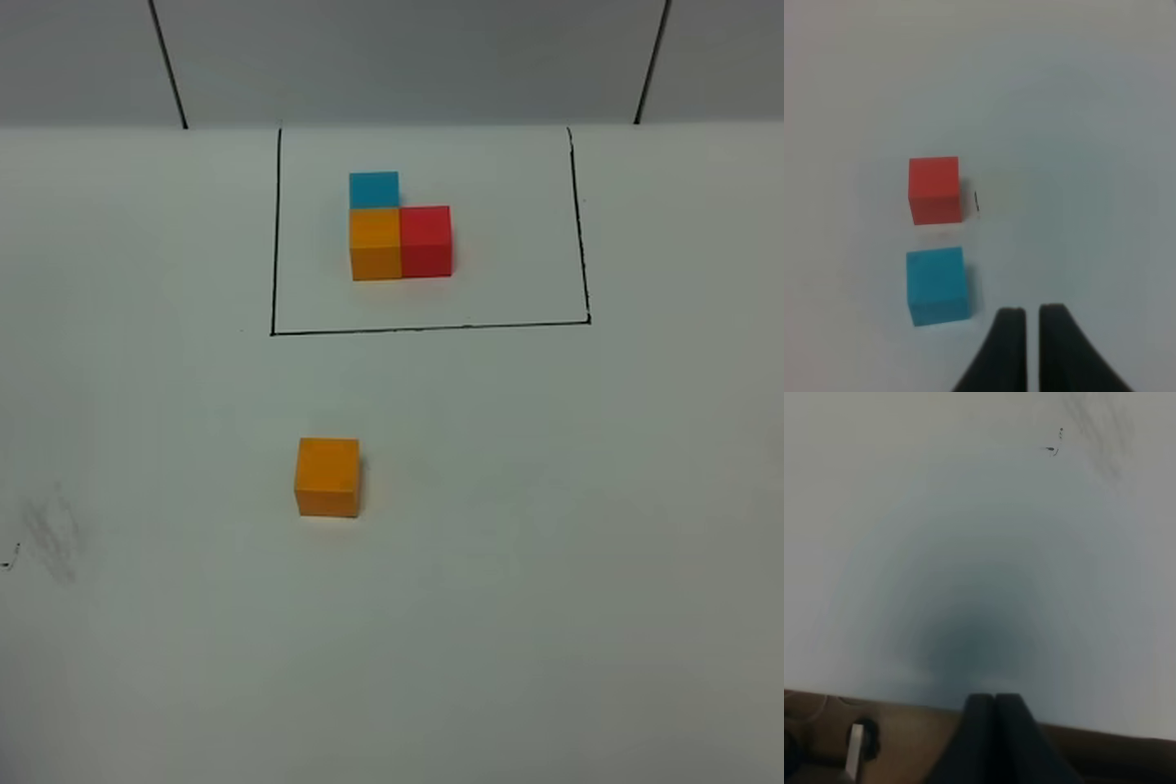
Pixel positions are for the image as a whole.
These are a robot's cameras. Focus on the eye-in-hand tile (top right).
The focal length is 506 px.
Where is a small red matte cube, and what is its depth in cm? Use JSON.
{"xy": [935, 190], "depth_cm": 39.1}
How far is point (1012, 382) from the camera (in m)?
0.084
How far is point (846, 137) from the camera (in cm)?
47.9
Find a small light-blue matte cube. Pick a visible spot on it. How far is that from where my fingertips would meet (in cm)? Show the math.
Where the fingertips would meet: at (1027, 336), depth ≈ 12.0 cm
Small light-blue matte cube: at (937, 286), depth ≈ 34.6 cm
Forward = object depth - fingertip depth = 34.6 - 12.0 = 22.6 cm
Right of the fingertips ≈ -5.2 cm
Down from the fingertips ≈ 2.4 cm
Straight-line distance = sqrt(forward^2 + right^2 + down^2) = sqrt(22.6^2 + (-5.2)^2 + 2.4^2) = 23.3 cm
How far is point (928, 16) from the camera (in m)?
0.602
